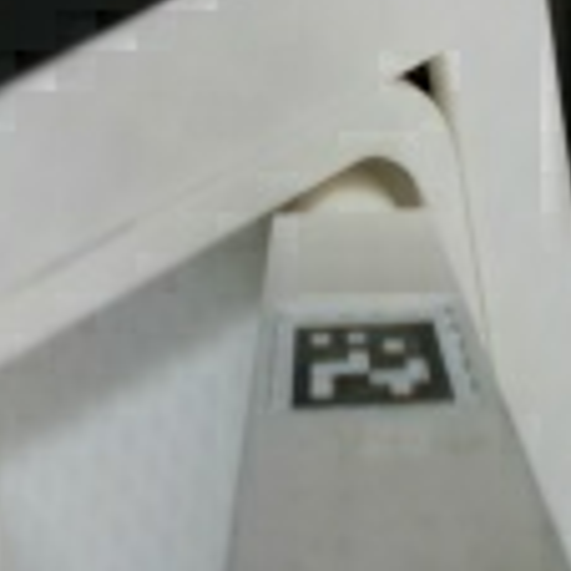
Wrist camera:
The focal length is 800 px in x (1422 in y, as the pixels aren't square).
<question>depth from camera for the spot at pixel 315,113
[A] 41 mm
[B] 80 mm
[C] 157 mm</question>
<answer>C</answer>
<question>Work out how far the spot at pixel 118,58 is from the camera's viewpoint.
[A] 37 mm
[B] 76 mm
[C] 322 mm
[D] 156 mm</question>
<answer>D</answer>
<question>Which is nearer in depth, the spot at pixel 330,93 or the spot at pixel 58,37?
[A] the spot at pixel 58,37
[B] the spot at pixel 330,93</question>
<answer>B</answer>
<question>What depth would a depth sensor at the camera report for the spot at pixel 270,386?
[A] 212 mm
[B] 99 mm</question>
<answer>B</answer>
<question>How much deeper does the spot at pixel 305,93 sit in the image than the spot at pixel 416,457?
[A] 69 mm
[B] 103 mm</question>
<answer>A</answer>
